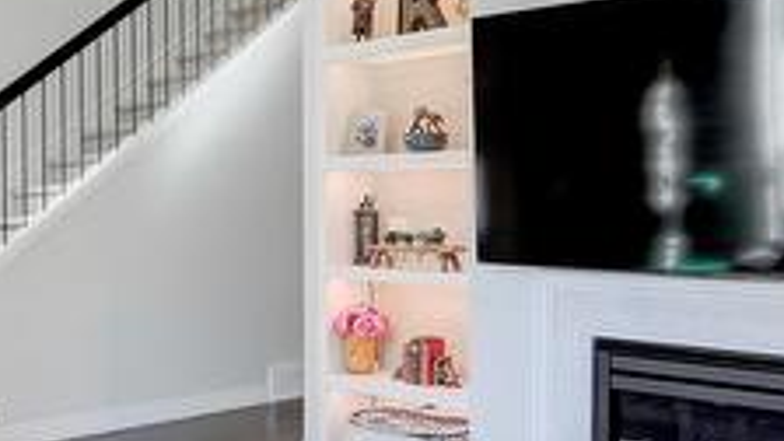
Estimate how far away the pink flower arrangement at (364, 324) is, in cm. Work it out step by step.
Edge pixels: (332, 320), (388, 322)
Real size: about 24.9 cm
Apparent size = sqrt((388 - 332)^2 + (322 - 320)^2) = 56 px
Focal length: about 1030 px
Depth = focal length * real size / apparent size = 1030 * 24.9 / 56 = 458.0 cm
